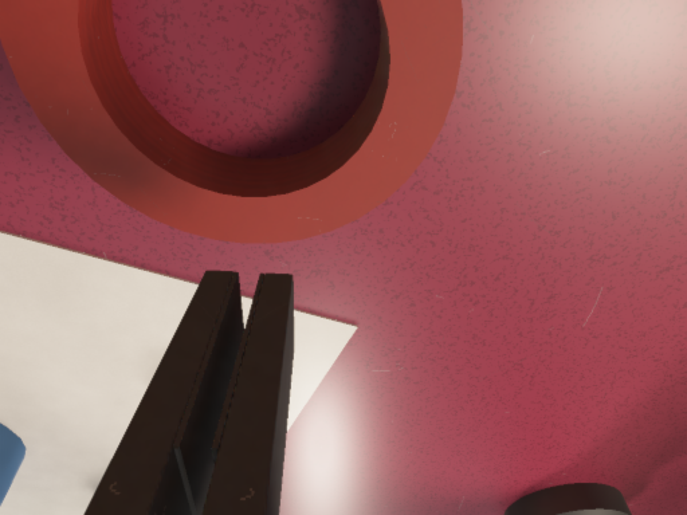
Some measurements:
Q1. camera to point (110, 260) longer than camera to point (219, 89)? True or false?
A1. True

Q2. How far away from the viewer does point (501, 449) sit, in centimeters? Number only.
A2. 30.2

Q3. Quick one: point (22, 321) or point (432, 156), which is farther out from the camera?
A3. point (22, 321)

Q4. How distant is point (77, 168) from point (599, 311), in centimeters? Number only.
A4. 22.5

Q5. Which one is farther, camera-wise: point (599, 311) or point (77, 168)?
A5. point (599, 311)

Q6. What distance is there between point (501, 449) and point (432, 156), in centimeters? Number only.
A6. 22.2

